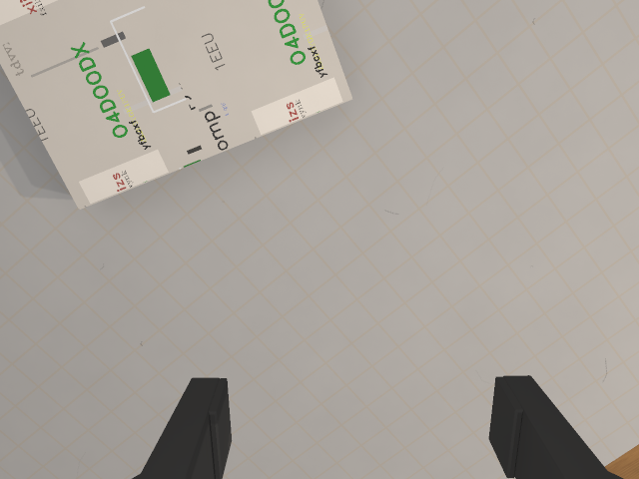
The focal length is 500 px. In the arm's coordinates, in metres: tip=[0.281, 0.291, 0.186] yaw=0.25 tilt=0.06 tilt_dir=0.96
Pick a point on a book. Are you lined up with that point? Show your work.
Book: pixel (162, 81)
Going straight down, the gripper lands at: (320, 209)
Error right in the picture: about -0.106 m
Error up in the picture: about 0.096 m
Picture right, in the arm's axes = (cos(yaw), sin(yaw)) = (cos(0.25), sin(0.25)) = (0.969, 0.247)
Picture up, in the arm's axes = (-sin(yaw), cos(yaw)) = (-0.247, 0.969)
Move = error right * picture right + error up * picture up = -0.106 * (0.969, 0.247) + 0.096 * (-0.247, 0.969) = (-0.126, 0.067) m
Goal = tip + move = (0.281, 0.291) + (-0.126, 0.067) = (0.155, 0.358) m
Distance to move = sqrt((-0.126)^2 + 0.067^2) = 0.143 m
Lined up (within 0.02 m)? 0.143 >= 0.02, so no
